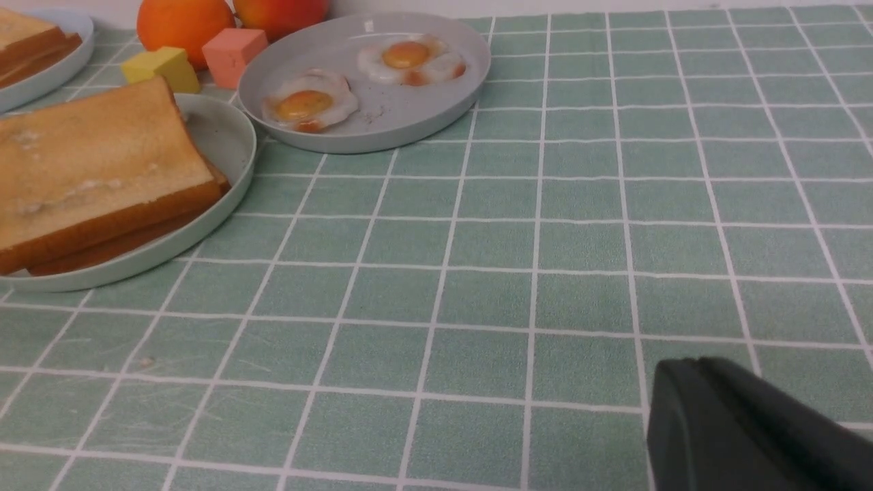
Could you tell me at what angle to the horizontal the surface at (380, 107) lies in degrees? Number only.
1
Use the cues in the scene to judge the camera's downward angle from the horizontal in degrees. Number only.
42
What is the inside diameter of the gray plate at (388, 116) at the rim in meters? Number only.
0.171
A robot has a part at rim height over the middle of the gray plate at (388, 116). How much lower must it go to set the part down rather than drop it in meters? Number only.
0.019
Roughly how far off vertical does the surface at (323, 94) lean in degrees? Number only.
82
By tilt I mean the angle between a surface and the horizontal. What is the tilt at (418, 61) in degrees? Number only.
6
